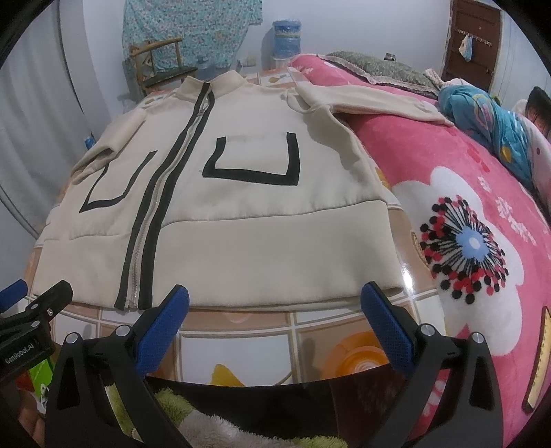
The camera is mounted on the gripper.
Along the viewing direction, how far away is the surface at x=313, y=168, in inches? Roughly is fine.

10 in

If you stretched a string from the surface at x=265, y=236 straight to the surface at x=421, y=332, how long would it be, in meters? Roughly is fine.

0.16 m

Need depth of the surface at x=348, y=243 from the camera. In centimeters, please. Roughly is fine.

17 cm

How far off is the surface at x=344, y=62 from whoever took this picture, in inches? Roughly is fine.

22 in

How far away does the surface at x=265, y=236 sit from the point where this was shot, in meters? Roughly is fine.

0.20 m

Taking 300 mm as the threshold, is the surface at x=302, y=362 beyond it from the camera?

no

